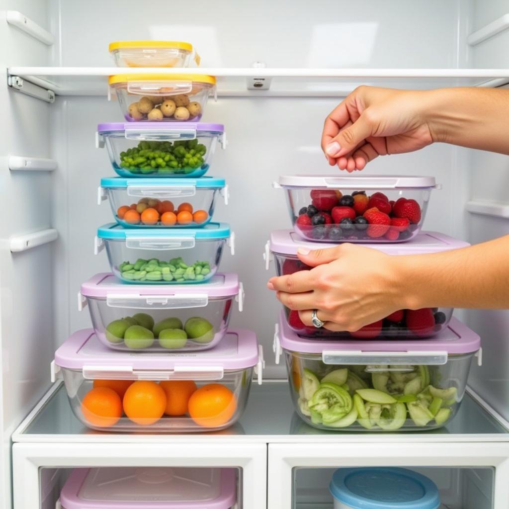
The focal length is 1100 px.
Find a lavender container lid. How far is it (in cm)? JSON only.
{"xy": [108, 358], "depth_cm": 156.1}
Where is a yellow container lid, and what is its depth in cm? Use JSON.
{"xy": [162, 78], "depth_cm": 157.8}
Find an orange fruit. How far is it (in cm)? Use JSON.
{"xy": [212, 405], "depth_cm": 154.8}
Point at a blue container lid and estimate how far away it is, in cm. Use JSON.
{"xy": [164, 232], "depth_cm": 160.2}
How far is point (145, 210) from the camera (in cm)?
161.5
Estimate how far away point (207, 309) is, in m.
1.611
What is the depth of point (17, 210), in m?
1.610
